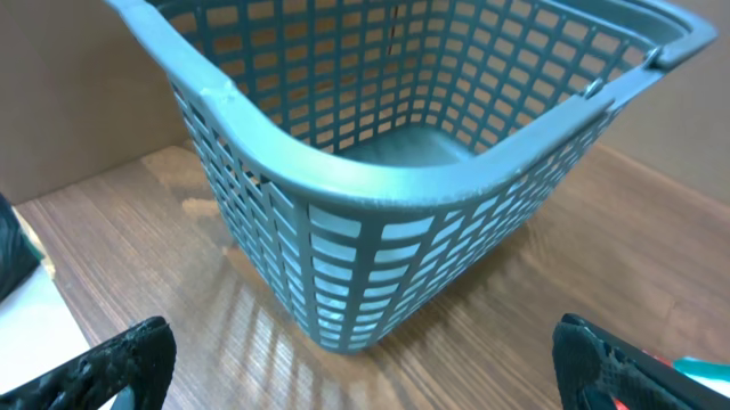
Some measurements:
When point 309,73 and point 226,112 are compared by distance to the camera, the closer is point 226,112.
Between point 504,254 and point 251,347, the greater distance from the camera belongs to point 504,254.
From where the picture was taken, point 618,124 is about 65.9 cm away.
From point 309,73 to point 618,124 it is 57.5 cm.
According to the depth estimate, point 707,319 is 44.2 cm from the camera.
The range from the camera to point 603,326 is 41.9 cm.
